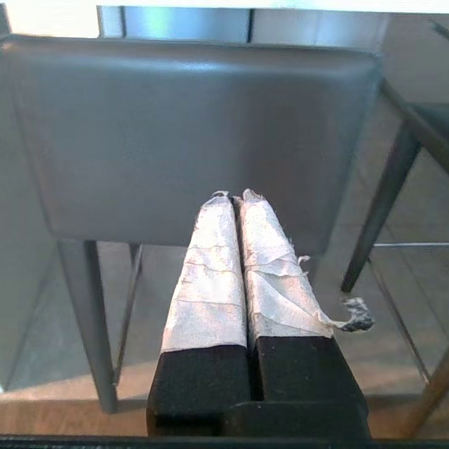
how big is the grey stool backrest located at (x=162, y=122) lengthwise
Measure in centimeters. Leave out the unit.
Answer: 35.5
